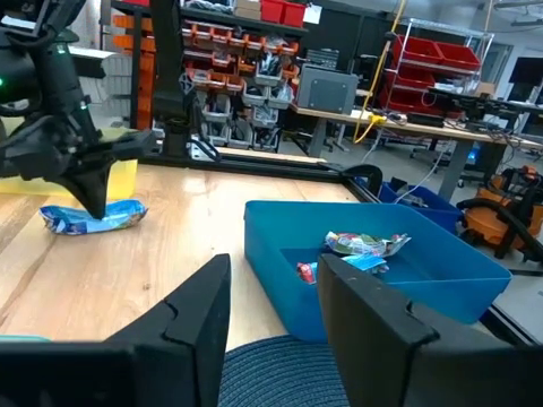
Can you tell how far the surface at (505, 198) is from the camera (centimeters)?
Answer: 260
Can you tell how far the surface at (524, 46) is from the camera (centimeters)?
Answer: 457
Can you tell how far the surface at (115, 86) is from the camera (centimeters)?
Answer: 270
